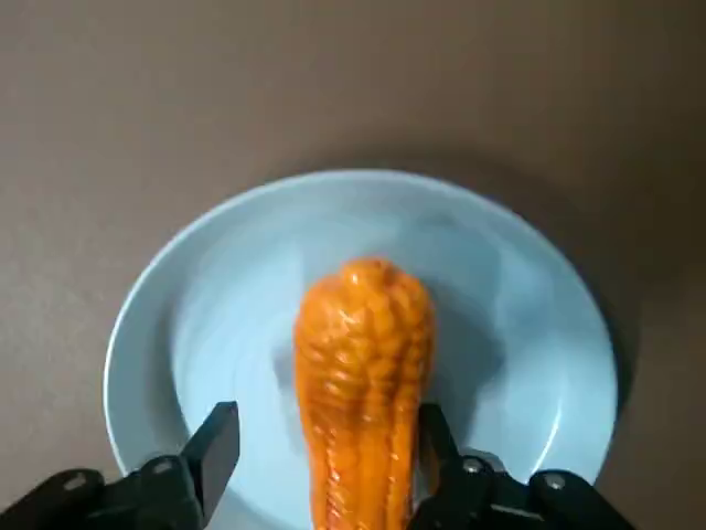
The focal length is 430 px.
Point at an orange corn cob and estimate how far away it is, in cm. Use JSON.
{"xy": [362, 364], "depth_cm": 11.5}
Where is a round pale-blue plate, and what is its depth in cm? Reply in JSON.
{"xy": [211, 332], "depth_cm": 16.5}
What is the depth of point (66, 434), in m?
0.186
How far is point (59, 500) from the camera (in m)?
0.091
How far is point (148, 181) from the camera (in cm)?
15.2
